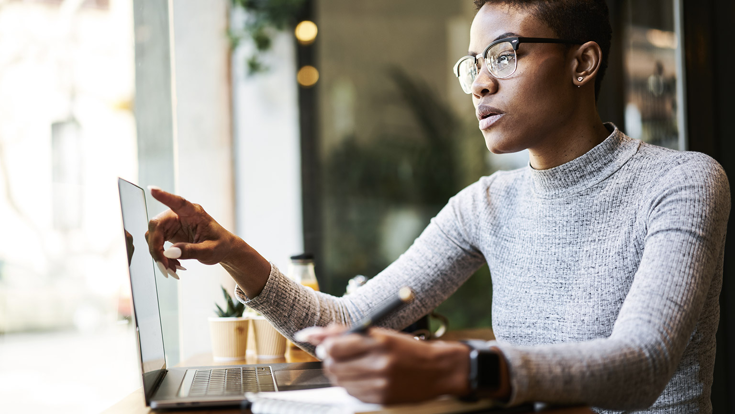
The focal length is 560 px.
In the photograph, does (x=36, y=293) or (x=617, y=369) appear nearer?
(x=617, y=369)

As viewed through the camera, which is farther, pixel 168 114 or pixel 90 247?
pixel 168 114

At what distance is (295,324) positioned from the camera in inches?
41.3

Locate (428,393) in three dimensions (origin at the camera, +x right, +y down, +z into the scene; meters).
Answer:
(0.06, 0.19, 0.56)

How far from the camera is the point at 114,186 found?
1364mm

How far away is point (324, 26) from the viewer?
198 cm

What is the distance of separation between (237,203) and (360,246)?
460 mm

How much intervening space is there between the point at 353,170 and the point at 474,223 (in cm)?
87

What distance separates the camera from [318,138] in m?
1.99

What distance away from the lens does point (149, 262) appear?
92 cm

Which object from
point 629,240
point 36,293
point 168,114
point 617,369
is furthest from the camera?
point 168,114

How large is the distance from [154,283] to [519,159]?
1.56m

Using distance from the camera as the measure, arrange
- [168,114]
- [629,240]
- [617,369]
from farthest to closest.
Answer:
[168,114] > [629,240] > [617,369]

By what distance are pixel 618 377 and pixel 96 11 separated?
1345 millimetres

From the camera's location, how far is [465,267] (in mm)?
1260

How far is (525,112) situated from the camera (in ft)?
3.38

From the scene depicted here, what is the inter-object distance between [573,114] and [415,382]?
0.72 metres

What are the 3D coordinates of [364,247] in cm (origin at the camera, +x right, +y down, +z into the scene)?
(-1, 15, 201)

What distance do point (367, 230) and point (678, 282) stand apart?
4.48 ft

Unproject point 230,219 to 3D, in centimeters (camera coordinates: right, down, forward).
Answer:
(-45, 4, 184)

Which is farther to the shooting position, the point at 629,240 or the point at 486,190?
the point at 486,190

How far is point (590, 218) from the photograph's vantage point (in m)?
1.02

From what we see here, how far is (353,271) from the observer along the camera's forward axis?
2.00m
